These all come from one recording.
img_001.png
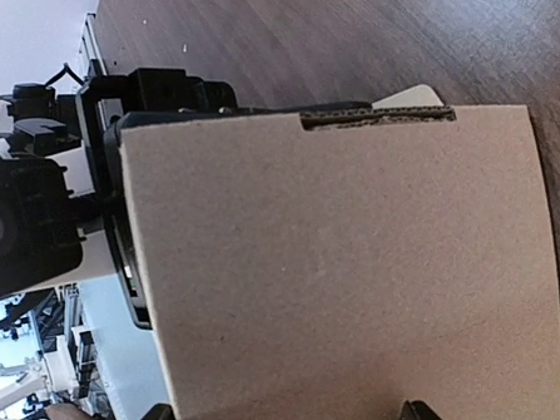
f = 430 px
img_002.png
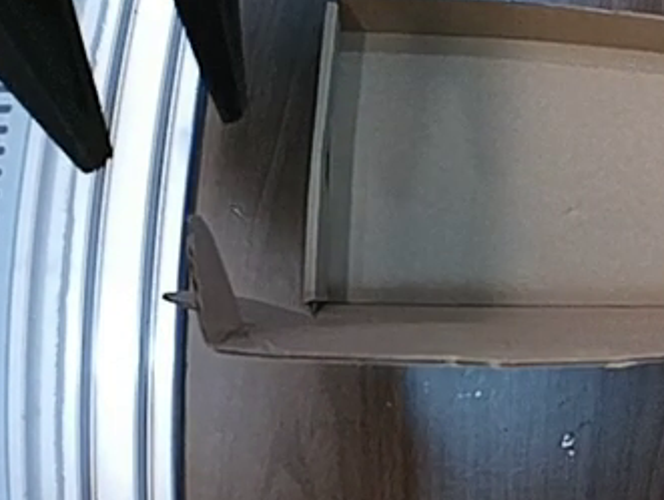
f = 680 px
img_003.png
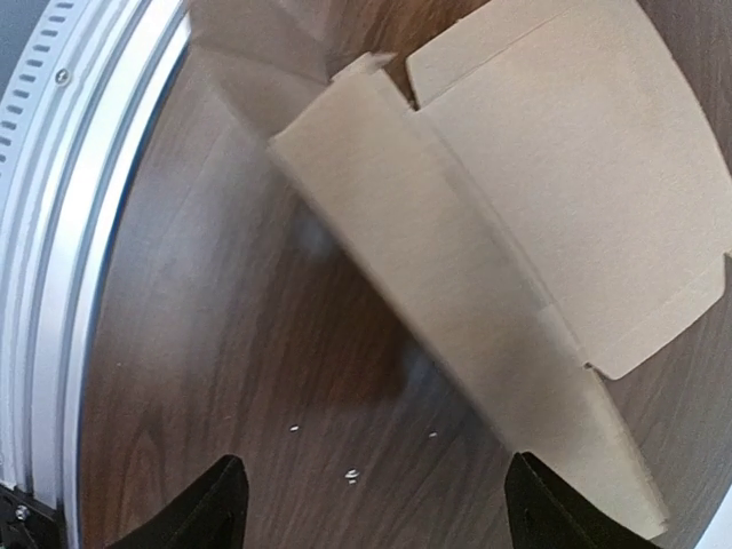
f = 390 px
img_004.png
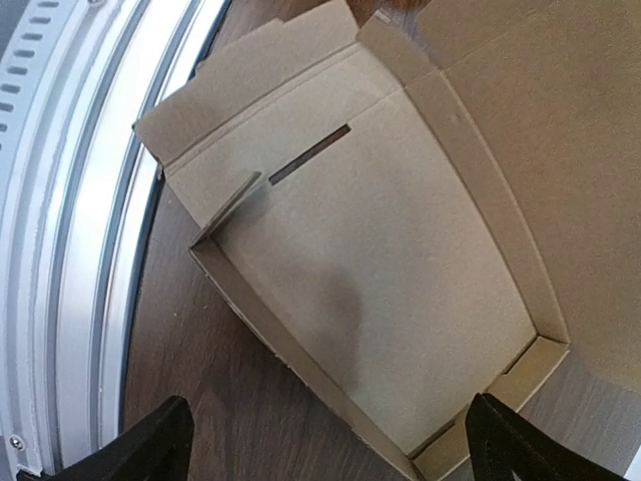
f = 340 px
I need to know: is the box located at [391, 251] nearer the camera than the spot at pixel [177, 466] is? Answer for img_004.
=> Nope.
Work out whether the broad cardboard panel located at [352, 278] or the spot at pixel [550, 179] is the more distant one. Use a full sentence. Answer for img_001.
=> Depth comparison of the broad cardboard panel located at [352, 278] and the spot at pixel [550, 179]: the farther is the spot at pixel [550, 179].
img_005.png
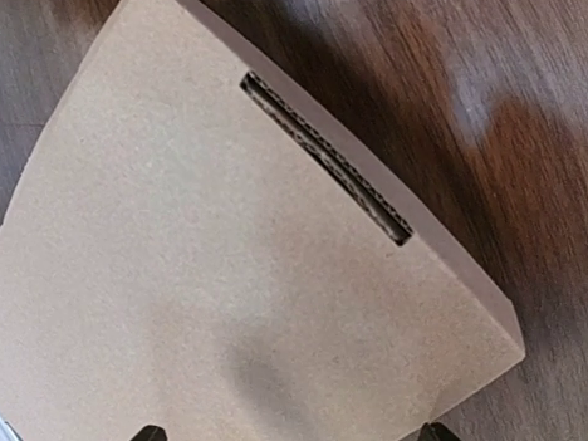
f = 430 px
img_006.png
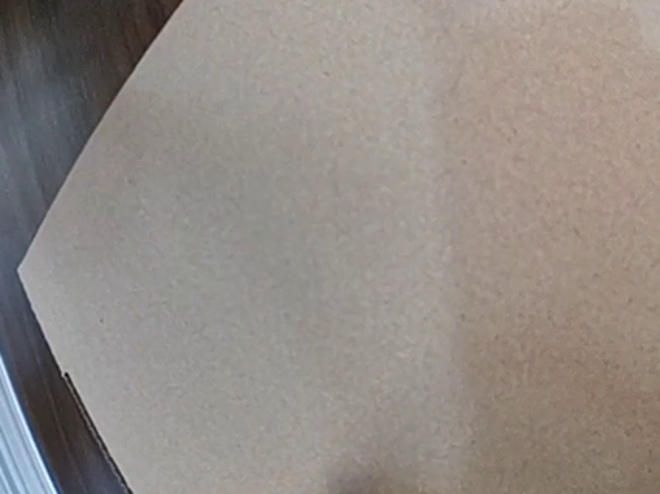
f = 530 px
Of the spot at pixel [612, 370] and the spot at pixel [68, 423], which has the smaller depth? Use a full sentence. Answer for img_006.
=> Comparing the spot at pixel [612, 370] and the spot at pixel [68, 423], the smaller distance from the camera belongs to the spot at pixel [612, 370].
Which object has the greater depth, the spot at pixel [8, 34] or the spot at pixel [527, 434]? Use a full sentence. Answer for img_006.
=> In terms of distance to the camera, between the spot at pixel [8, 34] and the spot at pixel [527, 434] the larger belongs to the spot at pixel [8, 34].
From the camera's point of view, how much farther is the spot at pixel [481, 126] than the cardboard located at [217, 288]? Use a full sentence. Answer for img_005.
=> Behind the cardboard located at [217, 288], at a greater camera distance, sits the spot at pixel [481, 126], by 2.1 cm.
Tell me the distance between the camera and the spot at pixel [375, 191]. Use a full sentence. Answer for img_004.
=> The distance from the camera to the spot at pixel [375, 191] is 16.8 cm.
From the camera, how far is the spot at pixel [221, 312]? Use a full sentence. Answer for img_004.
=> Measured from the camera, the spot at pixel [221, 312] is 15.8 cm away.
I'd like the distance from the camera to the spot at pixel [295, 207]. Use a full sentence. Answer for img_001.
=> The image puts the spot at pixel [295, 207] at a depth of 9.2 cm.
